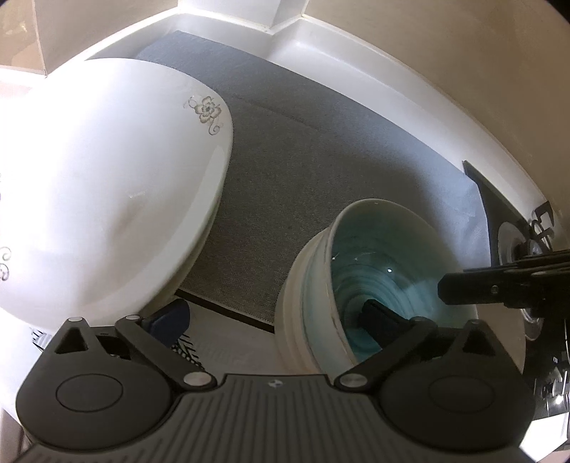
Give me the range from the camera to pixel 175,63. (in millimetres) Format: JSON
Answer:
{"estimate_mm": 272}
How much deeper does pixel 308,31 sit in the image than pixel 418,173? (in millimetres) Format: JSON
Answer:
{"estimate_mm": 71}
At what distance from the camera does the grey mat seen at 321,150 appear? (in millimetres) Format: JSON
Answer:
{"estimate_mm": 279}
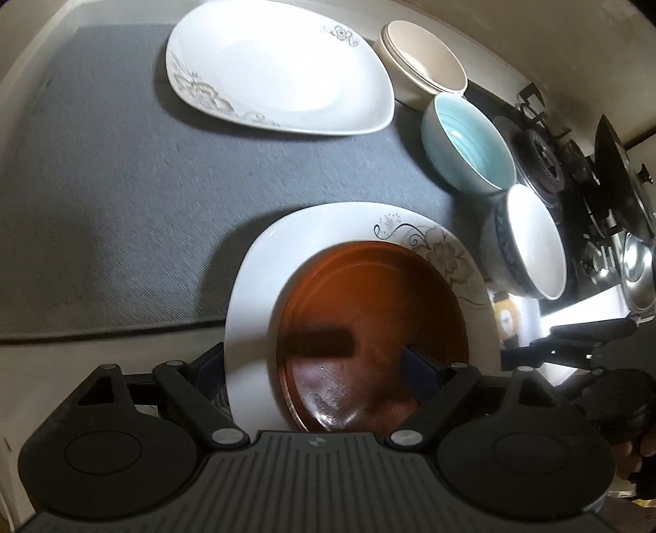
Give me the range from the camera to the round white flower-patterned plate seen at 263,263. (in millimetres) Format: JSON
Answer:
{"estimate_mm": 154}
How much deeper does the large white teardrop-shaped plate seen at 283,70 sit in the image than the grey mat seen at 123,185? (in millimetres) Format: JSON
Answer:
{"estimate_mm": 81}
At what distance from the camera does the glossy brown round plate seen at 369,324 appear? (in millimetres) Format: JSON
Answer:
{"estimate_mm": 181}
